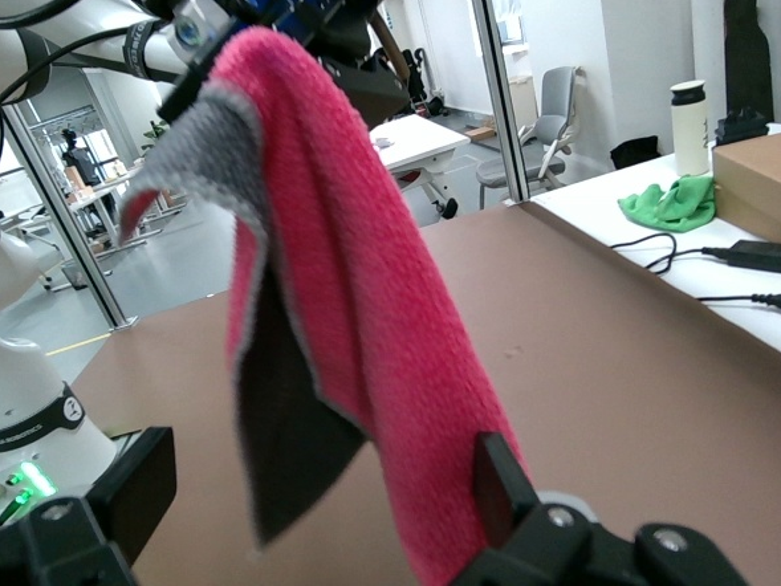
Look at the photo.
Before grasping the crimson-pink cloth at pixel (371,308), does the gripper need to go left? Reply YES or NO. NO
